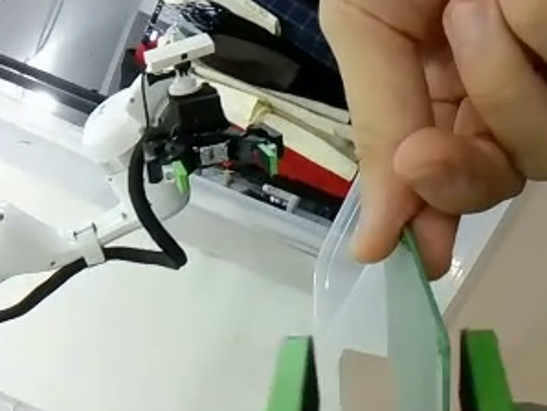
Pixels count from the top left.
In the real scene, the surface at (399, 208) and the surface at (74, 127) are separated by 7 feet, point to point.
The range from the camera to the surface at (0, 13) is 11 feet.
The estimated depth of the surface at (74, 127) from the camera is 7 feet.
The nearer to the camera, of the surface at (375, 345) and the surface at (155, 360), is the surface at (375, 345).
Of the surface at (399, 208) and the surface at (195, 255), the one farther from the camera is the surface at (195, 255).
The camera's distance to the surface at (305, 191) comes out to 7 feet.
